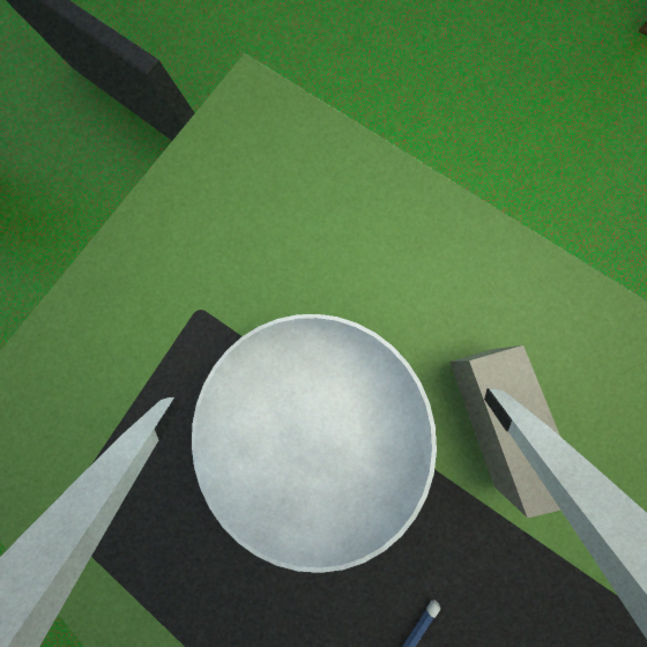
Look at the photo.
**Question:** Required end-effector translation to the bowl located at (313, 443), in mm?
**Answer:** 11 mm left, 143 mm down, 109 mm forward

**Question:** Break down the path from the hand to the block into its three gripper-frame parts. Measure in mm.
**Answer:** 116 mm right, 97 mm down, 78 mm forward

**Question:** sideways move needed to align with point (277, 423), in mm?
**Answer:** 43 mm left

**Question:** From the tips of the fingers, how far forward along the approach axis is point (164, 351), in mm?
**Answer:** about 173 mm

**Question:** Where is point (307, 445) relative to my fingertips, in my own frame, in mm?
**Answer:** 16 mm left, 145 mm down, 108 mm forward

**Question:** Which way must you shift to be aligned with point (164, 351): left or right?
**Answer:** left

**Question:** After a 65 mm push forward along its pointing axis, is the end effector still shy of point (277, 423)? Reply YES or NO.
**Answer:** YES

